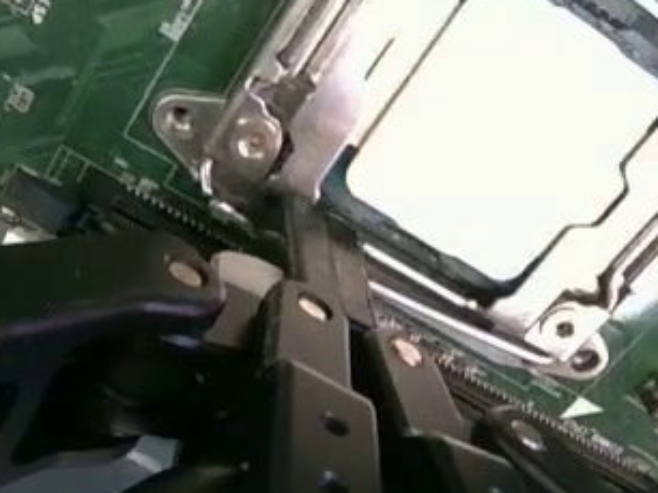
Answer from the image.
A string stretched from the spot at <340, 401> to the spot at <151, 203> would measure 73 millimetres.
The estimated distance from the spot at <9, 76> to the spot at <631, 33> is 105 millimetres.
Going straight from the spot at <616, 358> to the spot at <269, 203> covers 80 millimetres.
